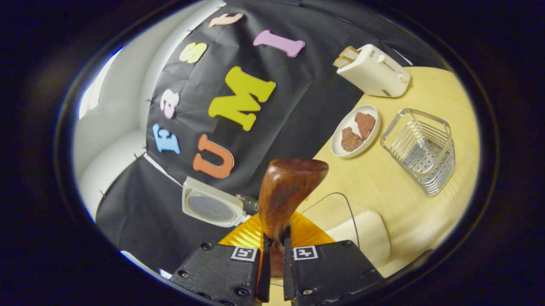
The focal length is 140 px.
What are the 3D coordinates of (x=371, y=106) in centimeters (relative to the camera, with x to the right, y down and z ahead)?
(31.3, -17.9, 33.0)

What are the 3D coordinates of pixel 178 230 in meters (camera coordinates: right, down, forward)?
(-0.864, 0.770, 0.838)

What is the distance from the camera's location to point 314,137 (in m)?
0.750

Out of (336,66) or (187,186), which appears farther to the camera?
(336,66)

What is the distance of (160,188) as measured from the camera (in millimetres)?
853

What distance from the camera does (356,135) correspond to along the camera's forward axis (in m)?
0.378

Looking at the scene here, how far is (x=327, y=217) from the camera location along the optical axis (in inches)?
11.62

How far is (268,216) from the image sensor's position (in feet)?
0.273

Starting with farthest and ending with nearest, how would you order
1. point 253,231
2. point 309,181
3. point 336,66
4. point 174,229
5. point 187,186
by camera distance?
point 174,229
point 336,66
point 187,186
point 253,231
point 309,181

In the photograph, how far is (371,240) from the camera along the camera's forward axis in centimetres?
13.2

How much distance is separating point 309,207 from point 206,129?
78.1 cm

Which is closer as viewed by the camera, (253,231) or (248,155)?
(253,231)

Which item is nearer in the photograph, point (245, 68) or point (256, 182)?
point (245, 68)

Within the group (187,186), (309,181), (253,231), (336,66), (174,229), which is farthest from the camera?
(174,229)

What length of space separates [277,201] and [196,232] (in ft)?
4.363

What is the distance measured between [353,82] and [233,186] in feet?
3.149

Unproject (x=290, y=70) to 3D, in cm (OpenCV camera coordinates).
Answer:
(9.2, -52.4, 60.9)

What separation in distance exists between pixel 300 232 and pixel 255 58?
86.7cm

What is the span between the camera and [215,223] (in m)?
0.463

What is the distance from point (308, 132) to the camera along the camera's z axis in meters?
0.745

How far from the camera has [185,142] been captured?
2.724 feet

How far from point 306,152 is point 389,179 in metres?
0.608
